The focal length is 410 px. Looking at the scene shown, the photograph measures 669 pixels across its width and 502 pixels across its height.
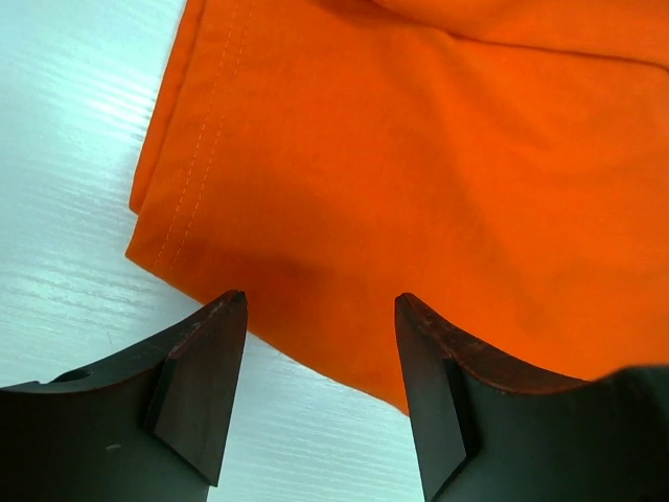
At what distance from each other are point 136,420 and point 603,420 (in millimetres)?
70

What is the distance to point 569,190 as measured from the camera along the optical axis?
21.3cm

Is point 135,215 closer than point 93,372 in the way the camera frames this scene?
No

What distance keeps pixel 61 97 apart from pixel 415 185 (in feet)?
0.48

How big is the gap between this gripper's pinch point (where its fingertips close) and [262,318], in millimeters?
44

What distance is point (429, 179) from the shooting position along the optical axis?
7.53 inches

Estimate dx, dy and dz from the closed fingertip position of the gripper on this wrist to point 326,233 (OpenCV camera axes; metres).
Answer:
(0.001, -0.027, 0.035)

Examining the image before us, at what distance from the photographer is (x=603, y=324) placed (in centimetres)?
23.8

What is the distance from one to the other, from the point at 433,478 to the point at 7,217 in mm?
169

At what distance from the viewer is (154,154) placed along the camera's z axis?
0.16 metres

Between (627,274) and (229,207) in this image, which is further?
(627,274)

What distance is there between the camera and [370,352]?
0.20 m

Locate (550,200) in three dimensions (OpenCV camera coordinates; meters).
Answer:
(0.111, -0.029, 0.211)

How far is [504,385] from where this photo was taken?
0.217ft

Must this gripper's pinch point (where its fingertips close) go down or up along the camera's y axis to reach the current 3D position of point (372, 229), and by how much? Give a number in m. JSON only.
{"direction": "up", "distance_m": 0.029}

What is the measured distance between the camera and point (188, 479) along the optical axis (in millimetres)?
94

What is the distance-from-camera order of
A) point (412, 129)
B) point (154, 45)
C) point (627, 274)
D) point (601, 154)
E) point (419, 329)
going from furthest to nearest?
point (627, 274) > point (601, 154) > point (412, 129) > point (154, 45) > point (419, 329)

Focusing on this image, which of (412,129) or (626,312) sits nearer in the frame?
(412,129)

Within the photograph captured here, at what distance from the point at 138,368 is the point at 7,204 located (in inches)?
4.55

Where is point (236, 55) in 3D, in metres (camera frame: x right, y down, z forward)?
(-0.040, -0.080, 0.163)

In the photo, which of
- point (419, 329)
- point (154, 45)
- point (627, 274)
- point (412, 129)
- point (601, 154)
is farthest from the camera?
point (627, 274)

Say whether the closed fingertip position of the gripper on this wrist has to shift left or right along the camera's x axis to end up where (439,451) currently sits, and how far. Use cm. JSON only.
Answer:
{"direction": "right", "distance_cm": 2.9}

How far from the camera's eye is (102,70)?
5.99 inches

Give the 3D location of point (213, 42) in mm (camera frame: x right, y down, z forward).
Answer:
(-48, -84, 159)

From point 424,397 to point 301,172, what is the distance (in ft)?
0.36

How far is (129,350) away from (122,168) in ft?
0.31

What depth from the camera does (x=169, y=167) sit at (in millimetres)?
161
